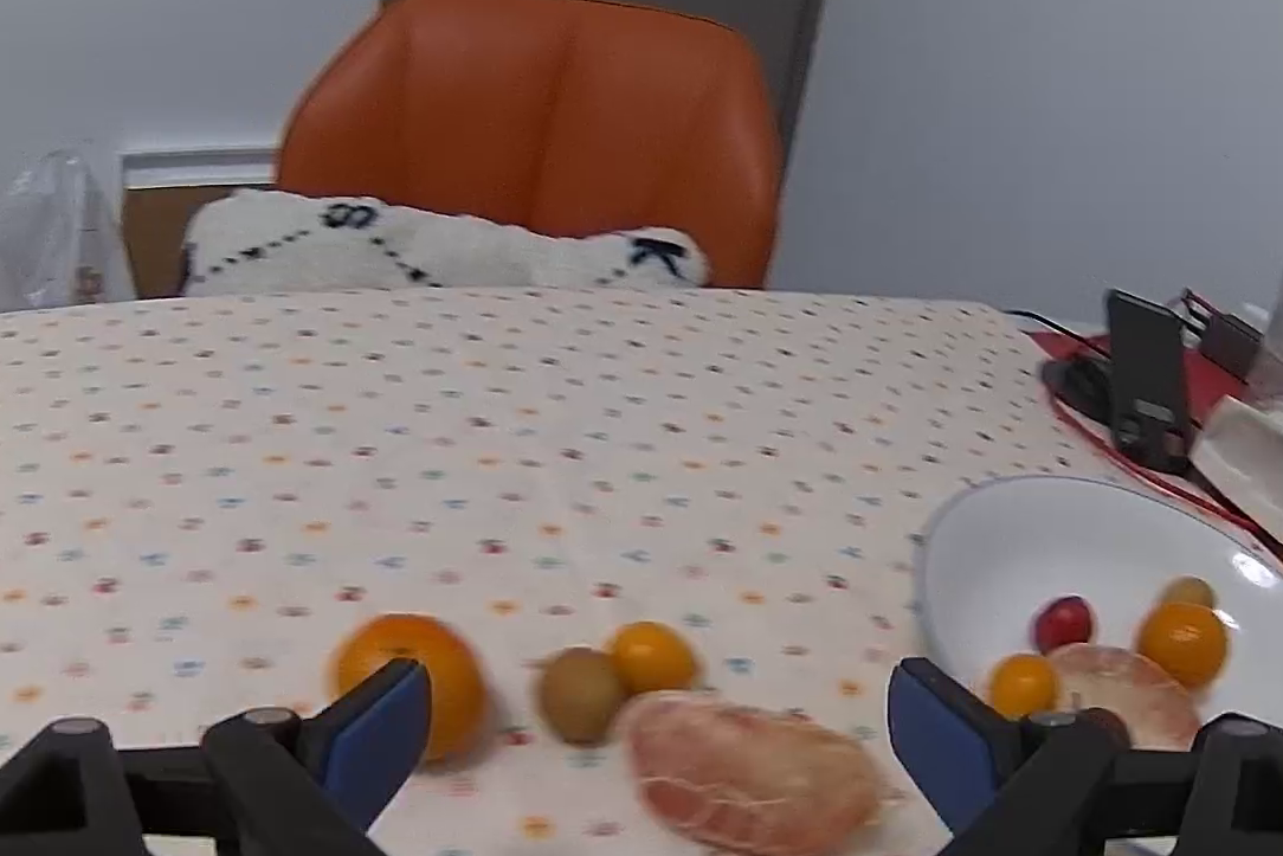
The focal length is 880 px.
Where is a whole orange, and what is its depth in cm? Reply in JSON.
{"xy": [649, 657], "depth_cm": 26.0}
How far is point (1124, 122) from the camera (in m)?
1.012
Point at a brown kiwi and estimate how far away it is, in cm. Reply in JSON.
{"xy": [576, 695], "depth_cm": 24.2}
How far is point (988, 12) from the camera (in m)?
1.225
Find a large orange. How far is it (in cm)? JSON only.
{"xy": [399, 636], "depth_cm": 22.5}
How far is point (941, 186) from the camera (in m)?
1.397
